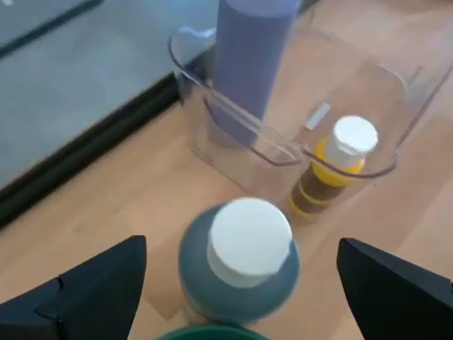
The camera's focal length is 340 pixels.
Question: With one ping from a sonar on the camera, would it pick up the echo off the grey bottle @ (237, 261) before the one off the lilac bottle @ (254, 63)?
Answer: yes

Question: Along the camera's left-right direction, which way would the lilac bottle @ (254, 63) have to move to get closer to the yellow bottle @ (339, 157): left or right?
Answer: right

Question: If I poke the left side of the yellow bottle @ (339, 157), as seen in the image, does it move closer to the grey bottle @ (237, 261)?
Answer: no

